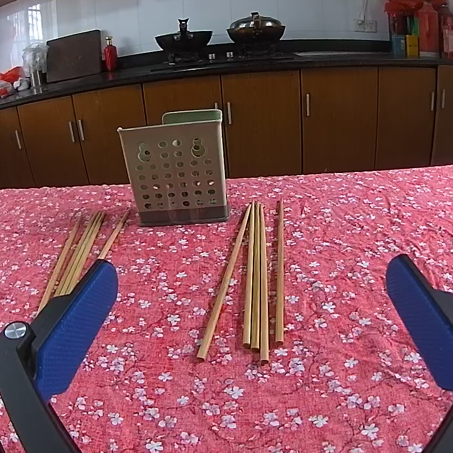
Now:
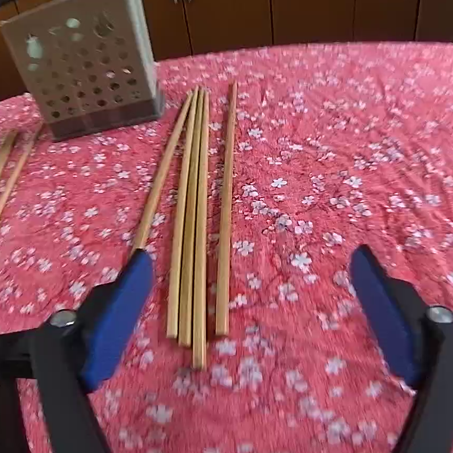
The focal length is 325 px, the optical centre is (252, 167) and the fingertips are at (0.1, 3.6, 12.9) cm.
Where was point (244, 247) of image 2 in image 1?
[292, 298]
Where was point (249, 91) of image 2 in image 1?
[292, 207]
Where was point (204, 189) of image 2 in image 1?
[265, 266]
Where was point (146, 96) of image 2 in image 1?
[220, 203]
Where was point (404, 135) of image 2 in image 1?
[401, 235]
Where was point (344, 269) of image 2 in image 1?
[356, 311]
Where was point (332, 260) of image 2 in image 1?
[349, 306]
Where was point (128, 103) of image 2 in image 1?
[206, 206]
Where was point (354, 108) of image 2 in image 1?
[366, 219]
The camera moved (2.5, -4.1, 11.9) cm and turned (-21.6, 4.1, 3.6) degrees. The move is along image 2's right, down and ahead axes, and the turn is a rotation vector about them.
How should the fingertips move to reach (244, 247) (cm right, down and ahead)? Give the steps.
Match in image 1: (292, 298)
Lens distortion: too large to triangulate
Depth by eye ~ 19.3 cm
Right of the camera ~ -0.5 cm
Down from the camera ~ 4.9 cm
Offset = (right, down, depth) - fingertips = (-0.5, 4.9, 19.3) - (0.1, 3.6, 12.9) = (-0.6, 1.3, 6.4) cm
Would closing now pinch that exact spot? no
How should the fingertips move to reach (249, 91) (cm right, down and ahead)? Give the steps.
Match in image 1: (292, 207)
Lens distortion: small
With the camera's turn undone = (292, 207) rotated by (21.6, -4.1, -3.6) degrees = (268, 81)
Shift in x = 268 - 249 = 19 px
Pixels from centre = 268 - 252 = 16 px
Depth = (focal length * move right - pixels from centre * move ahead) / shift = (325 * 2.5 - 16 * 11.9) / 19 = (812.5 - 190.4) / 19 = 622.1 / 19 = 32.7 cm
Right of the camera ~ -0.3 cm
Down from the camera ~ -7.8 cm
Offset = (right, down, depth) - fingertips = (-0.3, -7.8, 32.7) - (0.1, 3.6, 12.9) = (-0.4, -11.4, 19.8) cm
Would closing now pinch that exact spot? no
